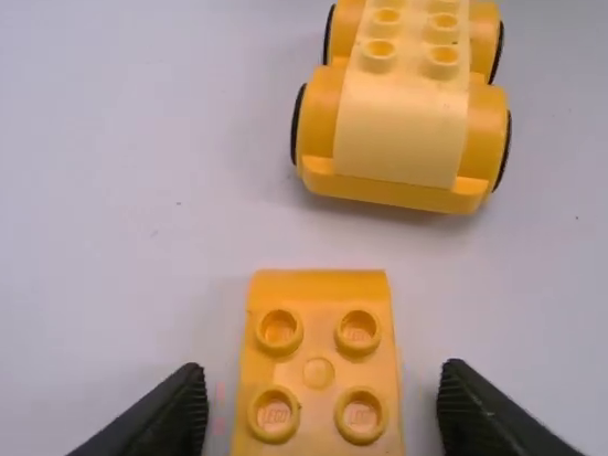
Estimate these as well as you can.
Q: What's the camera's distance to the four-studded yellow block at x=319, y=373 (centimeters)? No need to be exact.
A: Approximately 9 centimeters.
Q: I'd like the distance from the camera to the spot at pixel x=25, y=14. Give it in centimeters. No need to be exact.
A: Approximately 21 centimeters.
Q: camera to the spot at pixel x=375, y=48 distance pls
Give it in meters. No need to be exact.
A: Approximately 0.11 meters.
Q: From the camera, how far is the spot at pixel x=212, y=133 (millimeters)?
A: Approximately 156 millimeters.
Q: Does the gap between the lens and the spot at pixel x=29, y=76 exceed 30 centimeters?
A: No.
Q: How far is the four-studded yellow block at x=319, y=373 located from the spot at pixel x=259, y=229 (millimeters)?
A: Approximately 56 millimeters.
